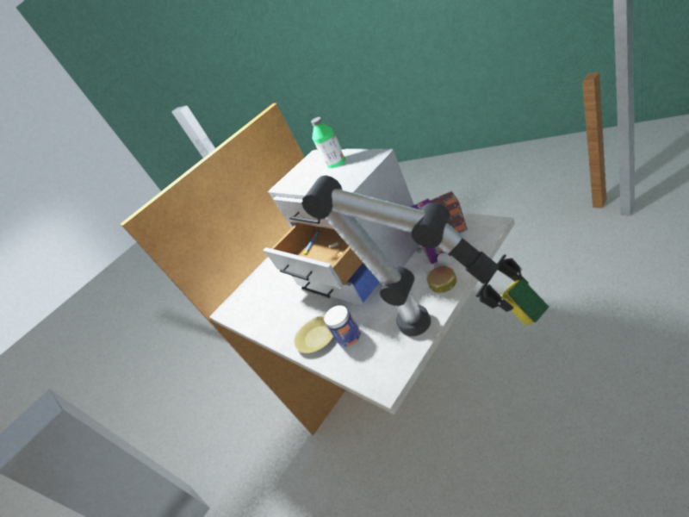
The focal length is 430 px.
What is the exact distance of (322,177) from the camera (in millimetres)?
1002

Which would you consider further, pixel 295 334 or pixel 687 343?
pixel 687 343

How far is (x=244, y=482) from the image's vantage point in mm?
2163

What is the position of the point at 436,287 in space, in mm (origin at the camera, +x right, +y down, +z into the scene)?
(268, 84, 1256)

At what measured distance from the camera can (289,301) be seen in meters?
1.537

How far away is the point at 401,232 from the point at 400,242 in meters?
0.034

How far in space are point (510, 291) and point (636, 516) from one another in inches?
44.39

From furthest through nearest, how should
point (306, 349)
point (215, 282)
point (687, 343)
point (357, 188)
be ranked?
point (687, 343), point (215, 282), point (306, 349), point (357, 188)

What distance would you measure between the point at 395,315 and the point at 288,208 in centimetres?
48.8

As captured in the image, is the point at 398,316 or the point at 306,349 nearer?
the point at 398,316

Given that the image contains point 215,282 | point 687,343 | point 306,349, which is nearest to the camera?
point 306,349

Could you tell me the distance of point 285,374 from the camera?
6.560ft

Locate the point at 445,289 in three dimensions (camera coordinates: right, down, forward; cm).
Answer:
(29.5, 9.2, 125.5)

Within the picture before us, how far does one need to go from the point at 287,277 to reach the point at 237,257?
0.231 metres

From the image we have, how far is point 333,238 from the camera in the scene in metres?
1.478

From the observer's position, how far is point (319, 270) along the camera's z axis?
4.165ft

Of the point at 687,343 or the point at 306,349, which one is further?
the point at 687,343

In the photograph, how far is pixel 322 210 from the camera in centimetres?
98.1

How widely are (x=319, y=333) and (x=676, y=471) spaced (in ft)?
4.408

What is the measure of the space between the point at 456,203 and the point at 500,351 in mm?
1070

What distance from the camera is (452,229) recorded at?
97.1 cm

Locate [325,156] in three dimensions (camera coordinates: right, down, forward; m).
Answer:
(-0.058, -0.317, 1.337)

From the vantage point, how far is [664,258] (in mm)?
2133
